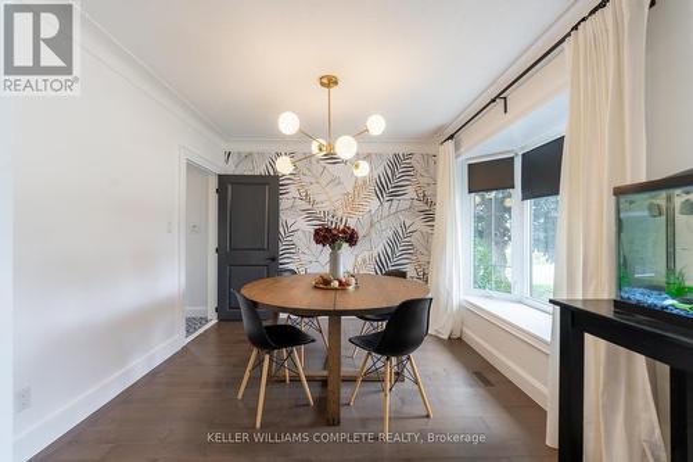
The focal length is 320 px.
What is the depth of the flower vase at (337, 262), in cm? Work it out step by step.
Edges: (335, 249), (336, 278)
Physical size ≈ 24.1 cm
Size in pixels = √((336 - 335)² + (278 - 249)²) = 29 px
Depth = focal length · physical size / size in pixels = 320 · 24.1 / 29 = 265.9 cm
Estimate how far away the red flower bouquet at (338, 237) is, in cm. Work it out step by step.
Edges: (312, 237), (359, 237)
Physical size ≈ 38.3 cm
Size in pixels = 359 - 312 = 47 px
Depth = focal length · physical size / size in pixels = 320 · 38.3 / 47 = 260.8 cm
